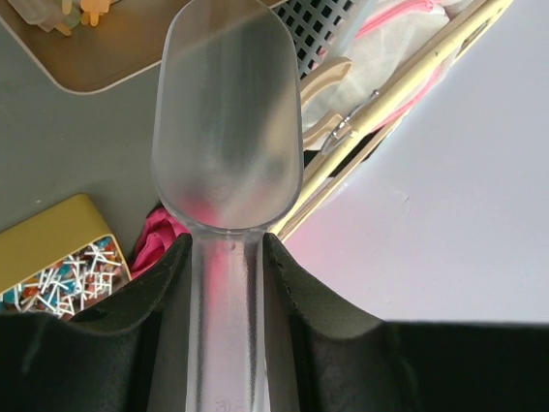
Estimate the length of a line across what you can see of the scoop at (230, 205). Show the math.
True size: about 4.2 cm
Edge pixels: (165, 205), (291, 205)
Apparent size = 291 - 165 = 126 px
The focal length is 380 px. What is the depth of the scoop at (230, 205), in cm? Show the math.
Depth = focal length * true size / apparent size = 380 * 4.2 / 126 = 12.7 cm
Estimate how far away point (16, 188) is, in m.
0.29
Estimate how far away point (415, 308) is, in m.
0.50
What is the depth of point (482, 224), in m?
0.43
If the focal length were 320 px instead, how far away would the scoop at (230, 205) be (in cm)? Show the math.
Depth = focal length * true size / apparent size = 320 * 4.2 / 126 = 10.7 cm
